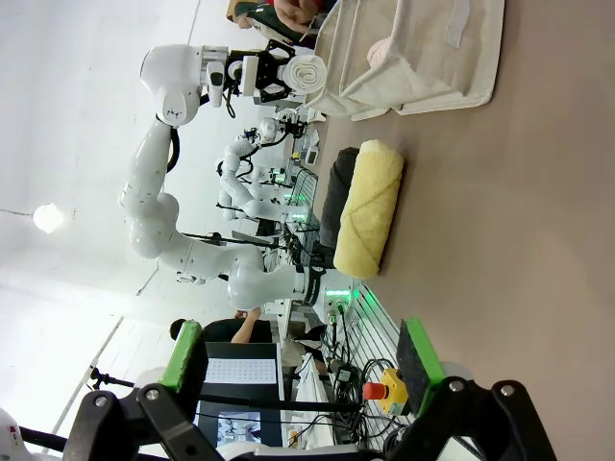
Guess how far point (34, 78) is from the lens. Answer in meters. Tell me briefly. Somewhere near 3.27 meters.
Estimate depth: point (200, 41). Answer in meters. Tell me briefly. Point (200, 41) sits about 3.80 meters away.
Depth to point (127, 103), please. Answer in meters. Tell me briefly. About 3.76 meters from the camera.
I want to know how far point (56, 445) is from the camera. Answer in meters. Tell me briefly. Approximately 0.29 meters.
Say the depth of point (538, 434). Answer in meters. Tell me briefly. It's roughly 0.07 meters from the lens.
